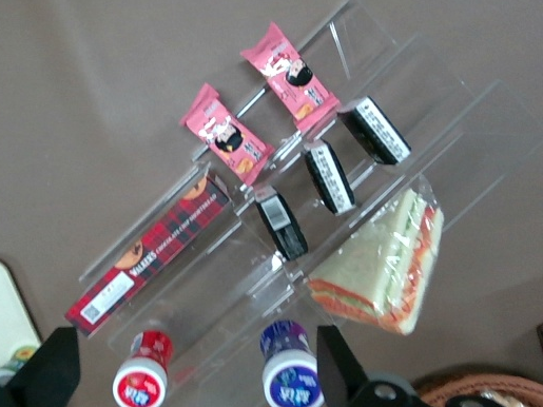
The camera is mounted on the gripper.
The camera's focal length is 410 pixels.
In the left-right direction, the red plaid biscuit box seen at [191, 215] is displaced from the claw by 3.1 cm left.
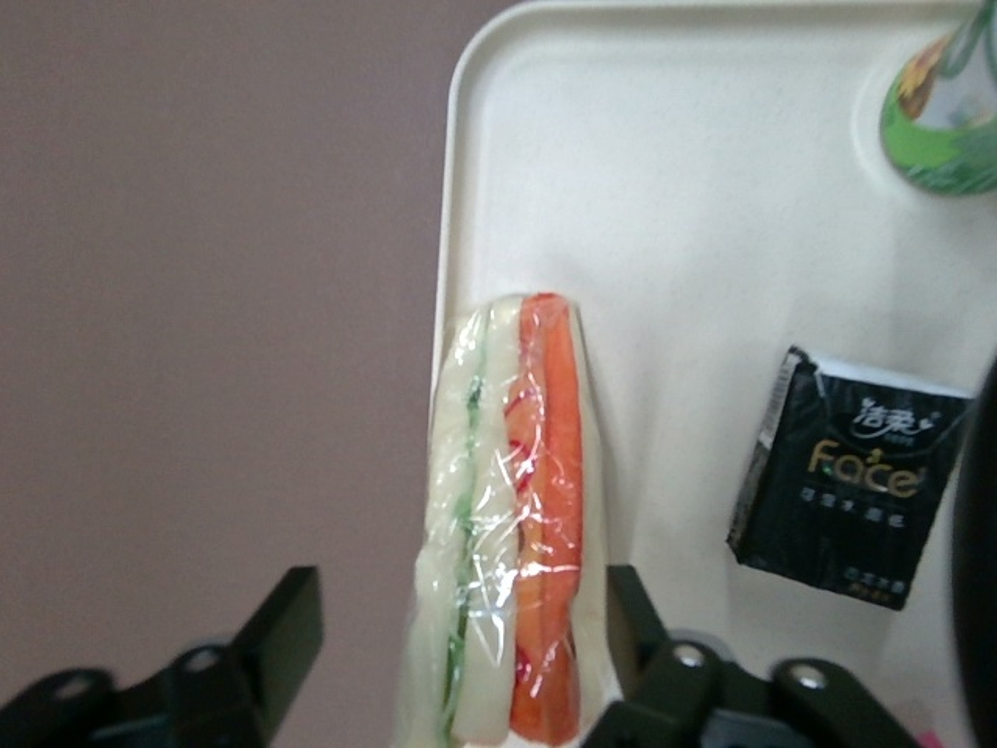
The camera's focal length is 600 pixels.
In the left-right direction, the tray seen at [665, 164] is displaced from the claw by 6.7 cm right.
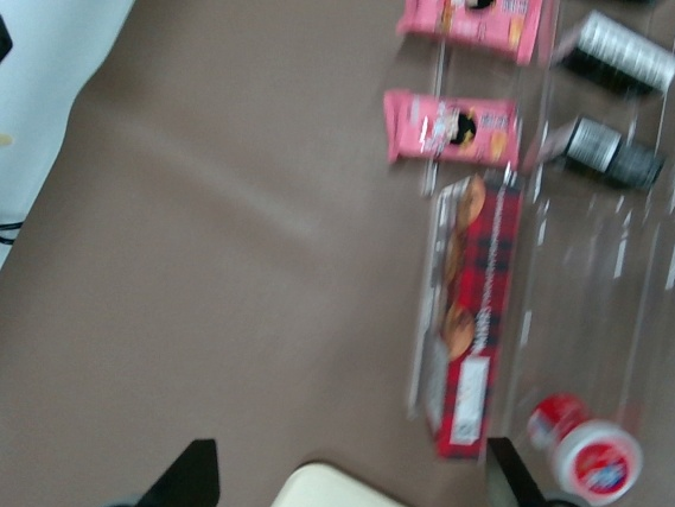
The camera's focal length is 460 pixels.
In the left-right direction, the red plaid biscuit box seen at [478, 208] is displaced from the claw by 8.3 cm right.
